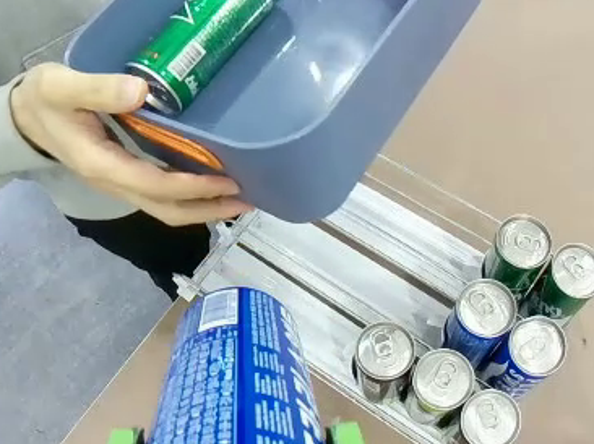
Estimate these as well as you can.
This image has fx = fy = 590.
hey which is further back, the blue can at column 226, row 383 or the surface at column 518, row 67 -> The surface at column 518, row 67
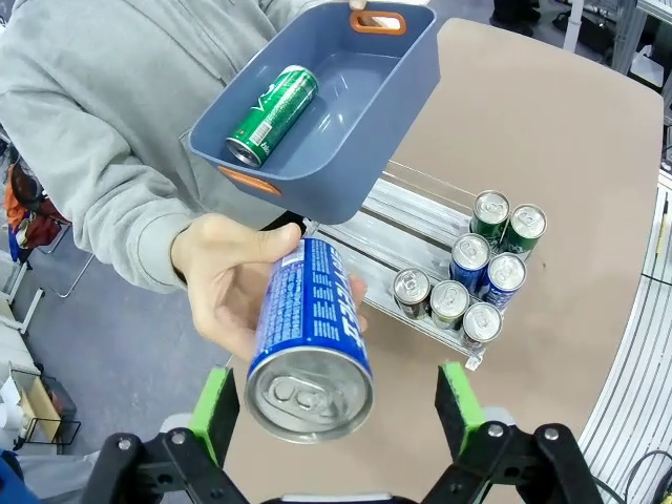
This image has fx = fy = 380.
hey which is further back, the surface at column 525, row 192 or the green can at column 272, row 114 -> The surface at column 525, row 192
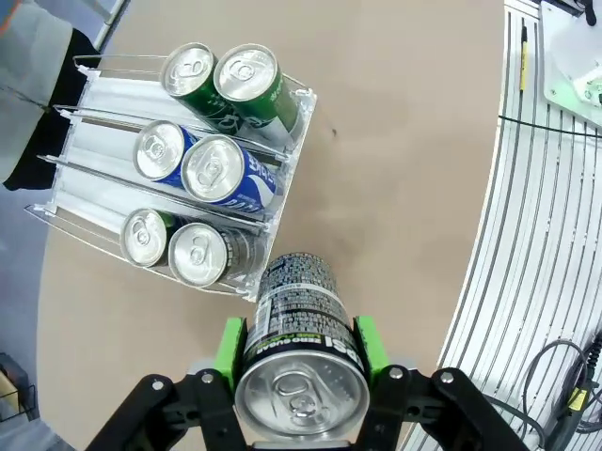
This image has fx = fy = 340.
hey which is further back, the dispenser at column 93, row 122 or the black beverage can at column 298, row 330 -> The dispenser
